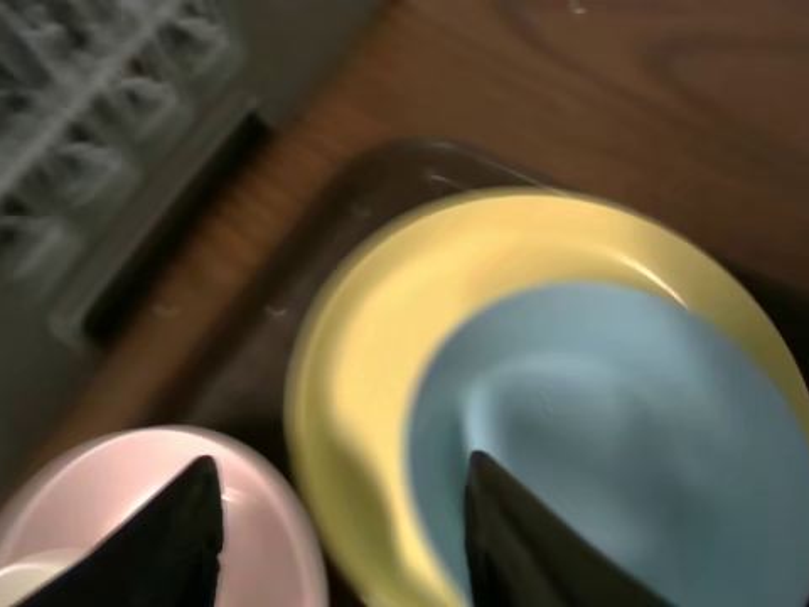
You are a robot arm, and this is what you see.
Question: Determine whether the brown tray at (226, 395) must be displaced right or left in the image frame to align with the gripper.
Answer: right

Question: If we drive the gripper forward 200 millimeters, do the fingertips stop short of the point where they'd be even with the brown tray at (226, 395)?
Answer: Nope

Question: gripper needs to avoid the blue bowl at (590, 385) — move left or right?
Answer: left

